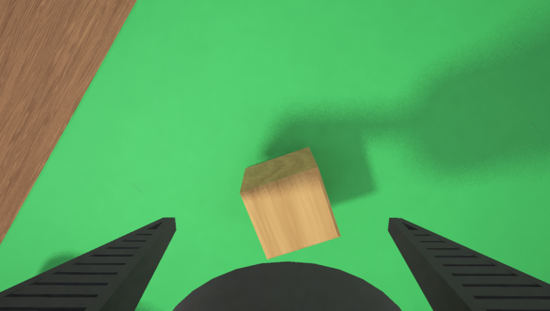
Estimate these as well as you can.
Operator: Between the cube at [288, 203] and the point at [493, 166], which lies closer to the gripper fingers?
Robot: The cube at [288, 203]
Operator: How far forward of the tool tip is the point at [478, 92], along the tool axis? Report lengths in cm.
Robot: Approx. 5.8 centimetres
Operator: Figure out the distance from the fingertips to the point at [152, 112]. Report lengths in cm.
Robot: Approx. 9.8 centimetres
Operator: How big a vertical shift, in the tool frame, aims the gripper at the point at [478, 92]? Report lengths in cm.
Robot: 4.9 centimetres up
Operator: Sideways move to line up with the point at [478, 92], please. Report lengths in cm.
Robot: 10.9 centimetres right
